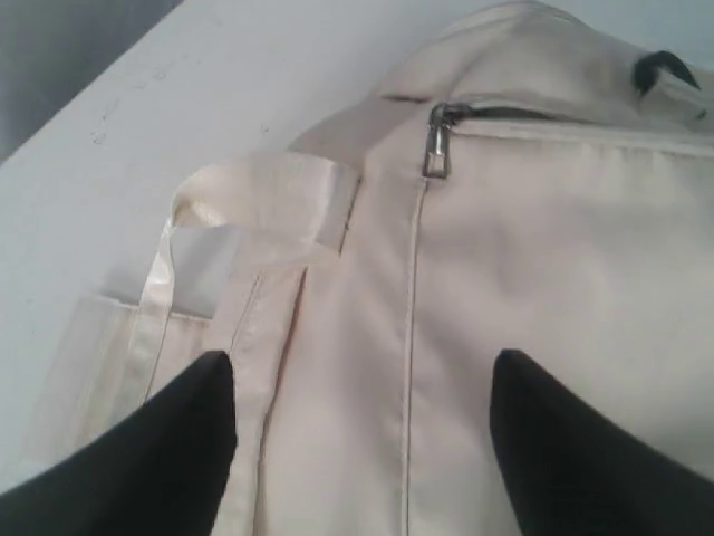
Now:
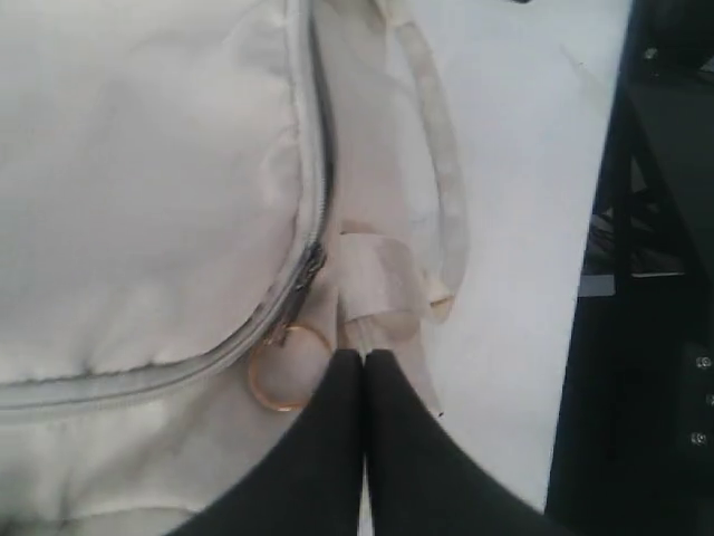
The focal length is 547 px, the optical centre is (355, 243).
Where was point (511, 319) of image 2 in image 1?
out of view
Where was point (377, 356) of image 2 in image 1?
on the gripper
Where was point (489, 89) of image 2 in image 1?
out of view
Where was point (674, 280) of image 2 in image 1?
out of view
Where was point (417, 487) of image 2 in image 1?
on the gripper
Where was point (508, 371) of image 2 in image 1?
out of view
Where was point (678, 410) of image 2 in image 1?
out of view
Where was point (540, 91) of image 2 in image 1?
out of view
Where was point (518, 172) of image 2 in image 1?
out of view
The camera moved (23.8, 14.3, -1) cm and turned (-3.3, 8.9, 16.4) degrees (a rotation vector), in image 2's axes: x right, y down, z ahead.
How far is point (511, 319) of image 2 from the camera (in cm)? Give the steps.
In image 1: out of view, so can't triangulate
Depth: about 38.1 cm
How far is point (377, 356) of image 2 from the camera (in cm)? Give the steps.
In image 1: it moves with the camera, so can't triangulate
Depth: about 11.3 cm
